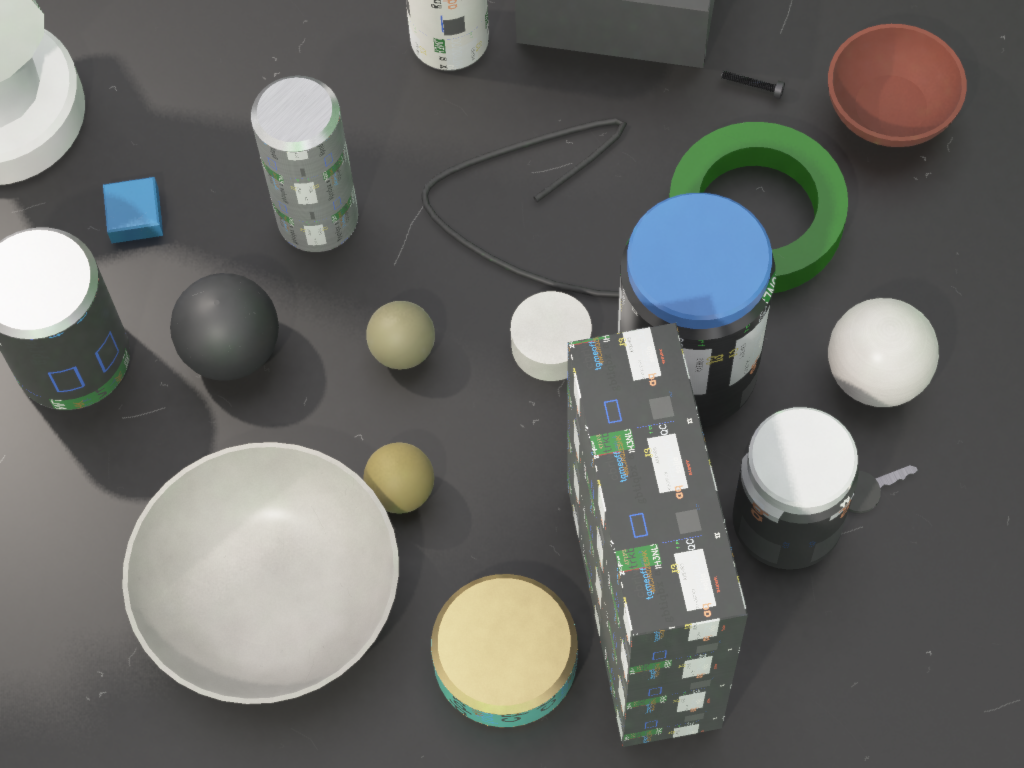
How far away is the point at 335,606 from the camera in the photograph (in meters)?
1.30

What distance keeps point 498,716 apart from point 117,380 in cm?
32.8

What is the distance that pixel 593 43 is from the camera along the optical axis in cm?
145.2

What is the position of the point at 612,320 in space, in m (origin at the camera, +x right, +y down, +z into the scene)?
(0.064, -0.040, 1.380)

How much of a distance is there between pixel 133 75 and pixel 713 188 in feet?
1.30

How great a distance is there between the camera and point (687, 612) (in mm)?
1080

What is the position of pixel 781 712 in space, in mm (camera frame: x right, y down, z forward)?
(158, 192, 1270)

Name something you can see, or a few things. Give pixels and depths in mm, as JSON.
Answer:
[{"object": "key", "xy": [873, 488], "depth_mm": 1324}, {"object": "can", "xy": [58, 320], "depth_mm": 1266}]

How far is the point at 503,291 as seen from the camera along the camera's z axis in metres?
1.39

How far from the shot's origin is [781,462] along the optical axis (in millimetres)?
1226

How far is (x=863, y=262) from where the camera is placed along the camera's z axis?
1.39m

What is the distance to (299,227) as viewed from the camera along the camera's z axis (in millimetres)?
1373

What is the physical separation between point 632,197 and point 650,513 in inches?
14.40

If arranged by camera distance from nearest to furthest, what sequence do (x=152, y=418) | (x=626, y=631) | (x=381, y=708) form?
(x=626, y=631), (x=381, y=708), (x=152, y=418)

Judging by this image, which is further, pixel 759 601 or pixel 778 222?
pixel 778 222

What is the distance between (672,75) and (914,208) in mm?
185

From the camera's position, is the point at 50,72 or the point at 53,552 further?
the point at 50,72

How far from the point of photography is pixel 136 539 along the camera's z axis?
4.195 feet
